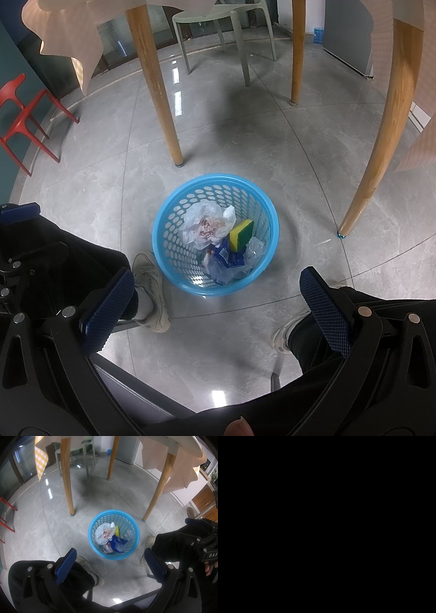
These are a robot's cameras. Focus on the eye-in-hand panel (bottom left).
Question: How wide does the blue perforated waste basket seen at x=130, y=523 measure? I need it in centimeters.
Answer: roughly 26.5 centimeters

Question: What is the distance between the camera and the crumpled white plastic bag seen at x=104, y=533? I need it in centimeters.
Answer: Depth: 49.2 centimeters.

